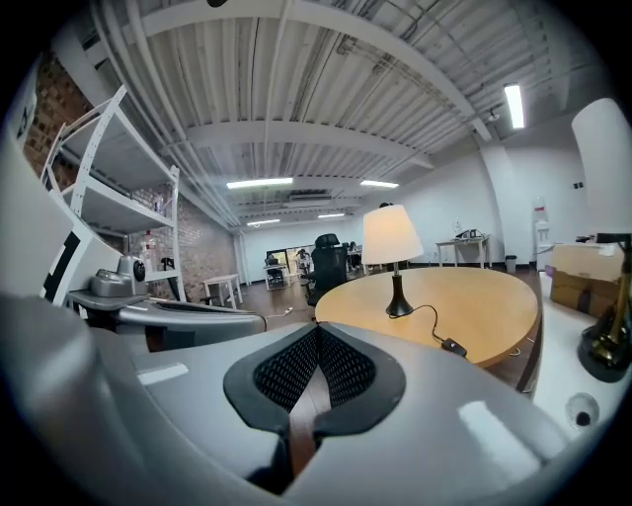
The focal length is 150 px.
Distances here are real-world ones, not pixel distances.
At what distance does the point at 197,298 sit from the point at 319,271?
2.278 m

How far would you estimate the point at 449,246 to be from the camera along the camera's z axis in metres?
3.151

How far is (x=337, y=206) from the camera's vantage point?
5.269 m

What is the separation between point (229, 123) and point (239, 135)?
27.5 cm

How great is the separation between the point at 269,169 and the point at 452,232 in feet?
15.547

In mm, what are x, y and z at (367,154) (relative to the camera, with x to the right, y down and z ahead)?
(1164, -2210, 3035)

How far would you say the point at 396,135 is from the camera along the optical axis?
92.44 inches

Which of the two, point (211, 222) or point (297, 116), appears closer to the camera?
point (297, 116)

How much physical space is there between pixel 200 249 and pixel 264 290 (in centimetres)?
234.1

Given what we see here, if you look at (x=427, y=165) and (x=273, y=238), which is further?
(x=273, y=238)

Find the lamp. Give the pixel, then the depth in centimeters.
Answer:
(391,236), 41.4 centimeters

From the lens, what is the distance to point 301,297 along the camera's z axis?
3317 mm

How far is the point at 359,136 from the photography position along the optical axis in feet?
7.380

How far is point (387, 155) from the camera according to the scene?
2545mm

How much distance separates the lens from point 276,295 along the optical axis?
3713 millimetres

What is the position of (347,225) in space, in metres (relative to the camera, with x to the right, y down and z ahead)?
(1.118, -0.899, 5.594)

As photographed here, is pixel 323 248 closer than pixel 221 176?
Yes

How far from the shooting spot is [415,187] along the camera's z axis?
12.214 ft
